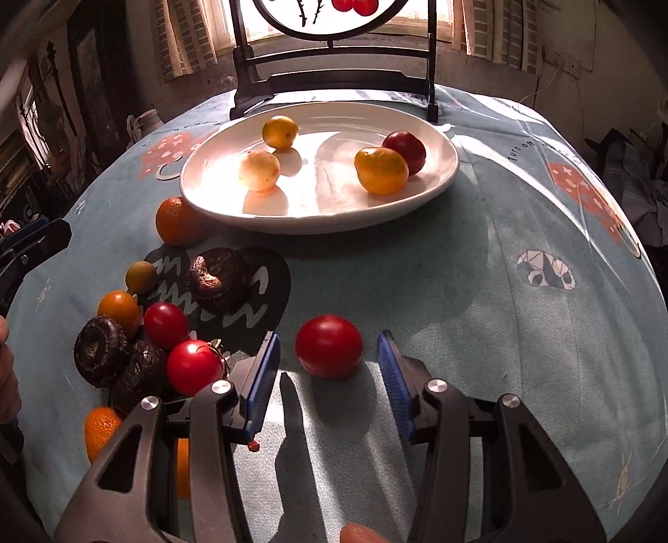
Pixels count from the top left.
Of the pair the surface at <463, 93> and the surface at <515, 250>, the one farther out is the surface at <463, 93>.
The estimated depth of the surface at <470, 300> from the camera is 5 inches.
The distance from the camera to the surface at <527, 282> comes out to 5 inches.
Looking at the surface at <156, 244> and the surface at <430, 261>, what sits nearer the lens is the surface at <430, 261>.
The surface at <310, 246> appears at a camera distance of 7 inches.
The distance of the surface at <527, 282> from the surface at <470, 300> is about 2 inches.
Measured point to point, the surface at <515, 250> and the surface at <463, 93> are 19 inches apart.
